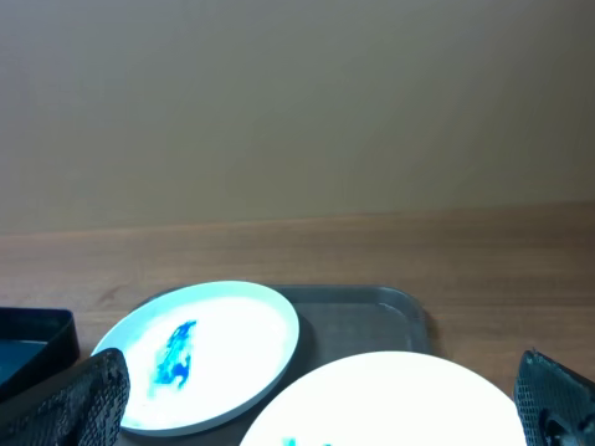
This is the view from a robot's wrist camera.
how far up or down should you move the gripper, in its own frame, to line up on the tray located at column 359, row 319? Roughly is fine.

The up/down move of the end effector in its own frame that lines it up with the tray located at column 359, row 319 is 18 centimetres down.

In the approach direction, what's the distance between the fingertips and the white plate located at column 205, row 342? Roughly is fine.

About 22 centimetres along the axis.

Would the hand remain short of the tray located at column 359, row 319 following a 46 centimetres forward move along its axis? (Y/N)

N

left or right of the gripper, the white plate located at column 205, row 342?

It's left for the white plate located at column 205, row 342.

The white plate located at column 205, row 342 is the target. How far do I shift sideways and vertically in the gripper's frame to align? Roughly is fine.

Move the gripper 11 centimetres to the left and 19 centimetres down.

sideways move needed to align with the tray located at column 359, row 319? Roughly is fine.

Something like 4 centimetres to the right.

